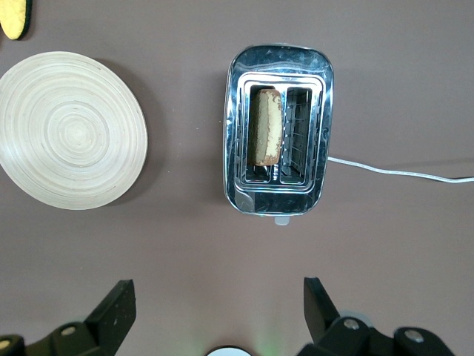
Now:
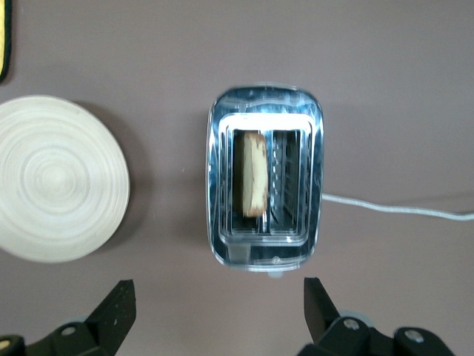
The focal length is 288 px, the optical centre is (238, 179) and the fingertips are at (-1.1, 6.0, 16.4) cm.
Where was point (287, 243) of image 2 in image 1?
[295, 191]
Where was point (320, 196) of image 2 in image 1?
[326, 152]
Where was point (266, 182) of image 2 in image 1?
[281, 133]
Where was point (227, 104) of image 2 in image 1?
[246, 61]
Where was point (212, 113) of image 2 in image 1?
[231, 69]
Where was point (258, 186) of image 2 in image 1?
[273, 136]
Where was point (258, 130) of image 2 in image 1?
[274, 86]
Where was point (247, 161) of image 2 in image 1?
[263, 114]
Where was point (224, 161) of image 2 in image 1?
[241, 115]
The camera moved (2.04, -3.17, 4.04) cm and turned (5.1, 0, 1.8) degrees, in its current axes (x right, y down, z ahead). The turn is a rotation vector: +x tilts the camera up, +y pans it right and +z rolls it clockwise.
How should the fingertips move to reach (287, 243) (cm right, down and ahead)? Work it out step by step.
Same point in image 1: (295, 191)
Lens distortion: small
Corrected for the turn = (295, 191) rotated by (-5.1, 0, -1.8) degrees = (296, 215)
Parallax in y = 215 - 243 = -28 px
Pixels from centre = 215 - 179 = 36 px
Depth = (focal length * move down - pixels from centre * move ahead) / parallax = (288 * (-3.17) - 36 * 4.04) / (-28) = (-912.96 - 145.44) / (-28) = -1058.4 / (-28) = 37.8 cm
Right of the camera = (x - centre x) * depth / focal length = (287 - 238) * 37.8 / 288 = 6.4 cm
Down from the camera = (y - centre y) * depth / focal length = (243 - 179) * 37.8 / 288 = 8.4 cm
Offset = (right, down, depth) - fingertips = (6.4, 8.4, 37.8) - (-1.1, 6.0, 16.4) = (7.5, 2.4, 21.4) cm
Is that point where the fingertips would close? no
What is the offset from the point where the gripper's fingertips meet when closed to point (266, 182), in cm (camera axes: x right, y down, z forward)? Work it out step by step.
Same point in image 1: (281, 133)
Lens distortion: small
Corrected for the turn = (281, 133) rotated by (-5.1, 0, -1.8) degrees = (280, 158)
Parallax in y = 158 - 182 = -24 px
Pixels from centre = 158 - 179 = -21 px
Depth = (focal length * move down - pixels from centre * move ahead) / parallax = (288 * (-3.17) - (-21) * 4.04) / (-24) = (-912.96 - (-84.84)) / (-24) = -828.12 / (-24) = 34.5 cm
Right of the camera = (x - centre x) * depth / focal length = (266 - 238) * 34.5 / 288 = 3.4 cm
Down from the camera = (y - centre y) * depth / focal length = (182 - 179) * 34.5 / 288 = 0.4 cm
Offset = (right, down, depth) - fingertips = (3.4, 0.4, 34.5) - (-1.1, 6.0, 16.4) = (4.5, -5.6, 18.1) cm
Is that point where the fingertips would close? no
